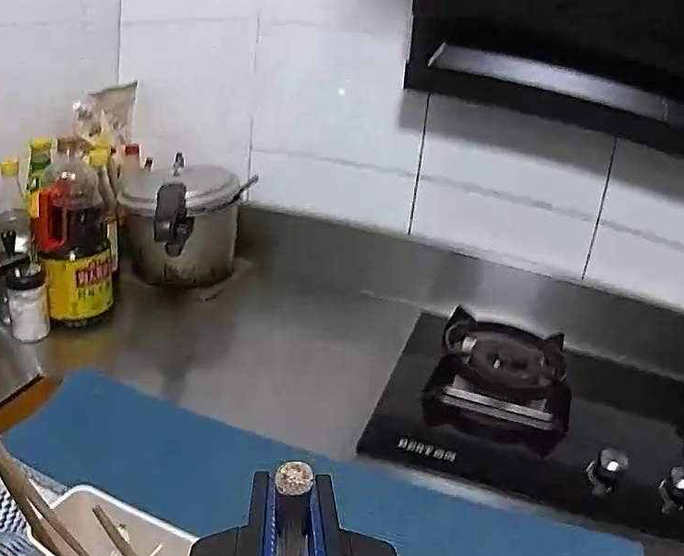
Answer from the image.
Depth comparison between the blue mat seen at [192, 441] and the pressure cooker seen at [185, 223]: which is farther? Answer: the pressure cooker
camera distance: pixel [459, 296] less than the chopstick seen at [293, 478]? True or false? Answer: false
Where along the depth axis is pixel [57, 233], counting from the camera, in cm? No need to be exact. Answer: 77 centimeters
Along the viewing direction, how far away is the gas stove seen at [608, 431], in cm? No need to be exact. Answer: 73 centimeters
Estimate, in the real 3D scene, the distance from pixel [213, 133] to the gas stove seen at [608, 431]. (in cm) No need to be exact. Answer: 88 centimeters
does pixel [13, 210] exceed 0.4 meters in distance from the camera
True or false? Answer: true
